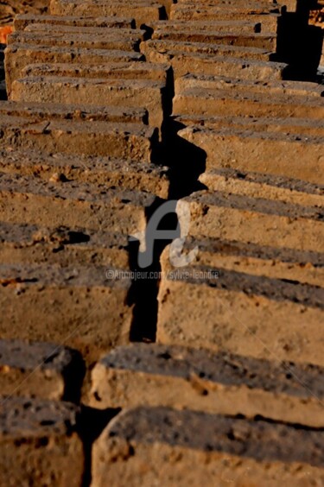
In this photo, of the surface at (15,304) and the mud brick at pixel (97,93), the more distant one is the mud brick at pixel (97,93).
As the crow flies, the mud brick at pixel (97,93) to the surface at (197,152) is 0.26 m.
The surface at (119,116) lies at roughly 1.88 m from the camera.
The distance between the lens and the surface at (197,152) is 1.87 m.
